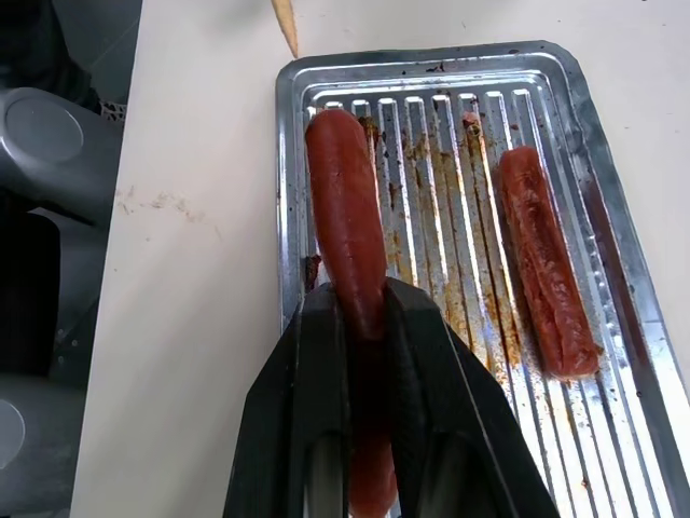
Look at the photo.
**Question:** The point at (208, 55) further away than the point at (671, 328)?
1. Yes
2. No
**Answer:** 1

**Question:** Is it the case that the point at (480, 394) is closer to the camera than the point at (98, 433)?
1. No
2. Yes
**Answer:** 2

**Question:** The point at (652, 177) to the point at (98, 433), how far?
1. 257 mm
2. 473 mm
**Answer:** 1

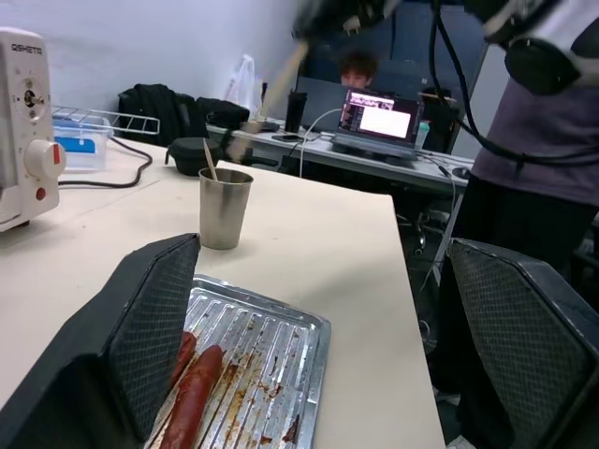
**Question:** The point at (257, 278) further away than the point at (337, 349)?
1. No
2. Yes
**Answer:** 2

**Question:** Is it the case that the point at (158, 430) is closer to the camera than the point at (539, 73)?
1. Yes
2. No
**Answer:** 1

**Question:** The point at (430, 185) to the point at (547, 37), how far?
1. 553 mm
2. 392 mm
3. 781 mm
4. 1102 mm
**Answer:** 4

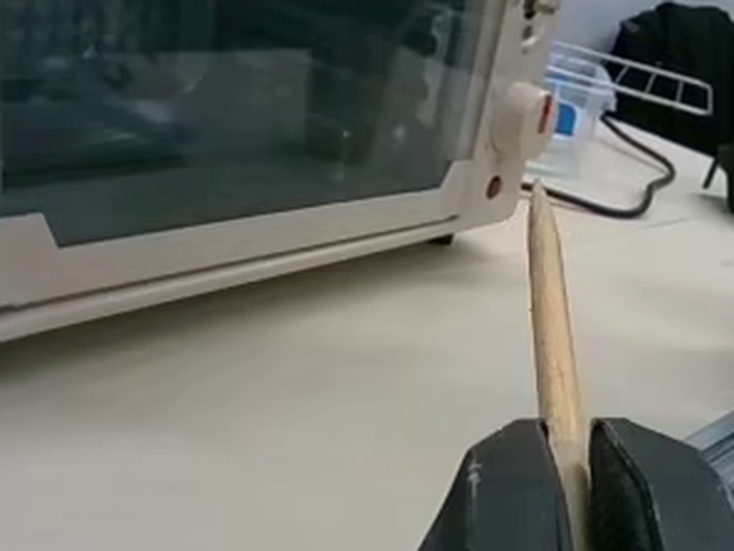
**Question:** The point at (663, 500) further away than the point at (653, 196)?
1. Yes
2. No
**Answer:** 2

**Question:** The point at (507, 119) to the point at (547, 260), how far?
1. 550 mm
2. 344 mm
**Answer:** 2

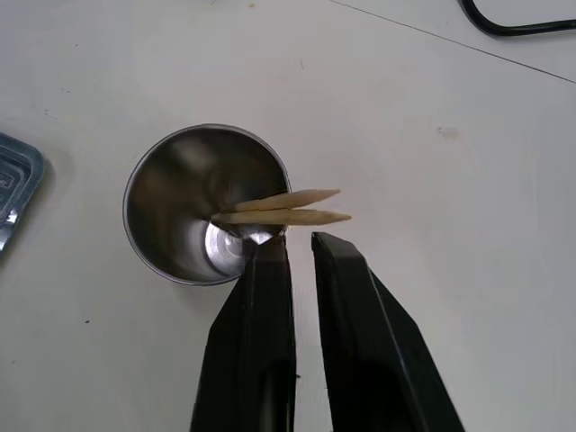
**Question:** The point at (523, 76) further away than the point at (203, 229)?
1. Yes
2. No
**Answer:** 1

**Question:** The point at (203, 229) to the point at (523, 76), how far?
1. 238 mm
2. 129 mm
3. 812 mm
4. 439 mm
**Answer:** 1

